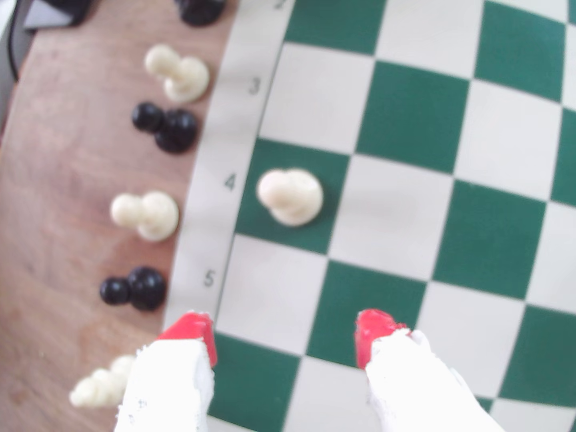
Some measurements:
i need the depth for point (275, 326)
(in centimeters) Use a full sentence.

The camera sees point (275, 326) at a depth of 18.0 cm.

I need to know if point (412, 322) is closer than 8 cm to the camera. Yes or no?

no

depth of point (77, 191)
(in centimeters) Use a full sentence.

Along the camera's viewing axis, point (77, 191) is 20.9 cm out.

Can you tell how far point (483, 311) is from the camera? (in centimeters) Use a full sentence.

From the lens, point (483, 311) is about 16.0 cm away.

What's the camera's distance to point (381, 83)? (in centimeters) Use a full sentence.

Seen from the camera, point (381, 83) lies at a depth of 17.5 cm.

